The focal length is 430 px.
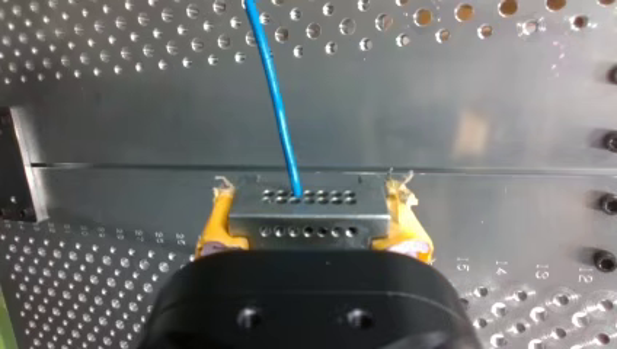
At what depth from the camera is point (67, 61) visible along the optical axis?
1.081 feet

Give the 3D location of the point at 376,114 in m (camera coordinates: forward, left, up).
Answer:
(0.245, -0.039, 0.037)

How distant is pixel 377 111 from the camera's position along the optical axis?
244 millimetres

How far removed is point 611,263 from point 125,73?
0.316m

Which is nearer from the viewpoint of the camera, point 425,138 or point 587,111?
point 587,111

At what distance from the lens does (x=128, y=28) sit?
0.969 ft

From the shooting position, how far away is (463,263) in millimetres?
249

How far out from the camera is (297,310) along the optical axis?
0.238 feet

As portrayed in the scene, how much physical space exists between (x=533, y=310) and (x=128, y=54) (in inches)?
11.87

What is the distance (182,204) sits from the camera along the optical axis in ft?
1.048

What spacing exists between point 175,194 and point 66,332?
217mm

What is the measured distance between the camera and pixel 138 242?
0.348 meters

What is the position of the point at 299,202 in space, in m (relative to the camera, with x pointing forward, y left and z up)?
(0.119, 0.002, -0.006)

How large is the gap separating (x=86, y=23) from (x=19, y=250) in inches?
9.31

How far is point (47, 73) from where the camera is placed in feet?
1.104

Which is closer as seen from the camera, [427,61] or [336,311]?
[336,311]

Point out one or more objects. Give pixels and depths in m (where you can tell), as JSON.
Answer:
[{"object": "blue cable", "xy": [281, 102]}, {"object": "connector", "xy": [307, 214], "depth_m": 0.114}]

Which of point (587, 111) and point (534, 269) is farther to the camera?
point (534, 269)
